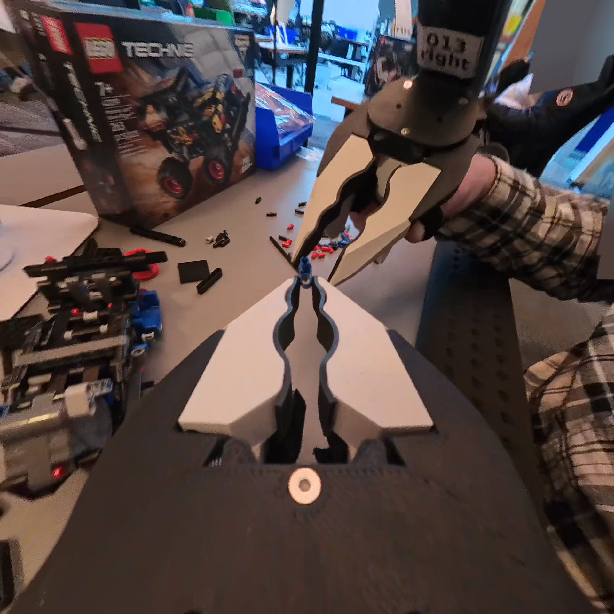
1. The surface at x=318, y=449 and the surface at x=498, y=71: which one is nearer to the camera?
The surface at x=318, y=449
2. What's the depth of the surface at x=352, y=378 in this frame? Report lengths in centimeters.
7.6 centimetres
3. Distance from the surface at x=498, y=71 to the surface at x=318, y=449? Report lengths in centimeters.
271.7 centimetres
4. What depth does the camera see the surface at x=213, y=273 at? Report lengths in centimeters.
29.2 centimetres
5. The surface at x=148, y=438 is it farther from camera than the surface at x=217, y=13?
No
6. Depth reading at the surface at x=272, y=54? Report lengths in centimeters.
239.5 centimetres
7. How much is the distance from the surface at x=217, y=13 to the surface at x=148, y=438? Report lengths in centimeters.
328.7 centimetres
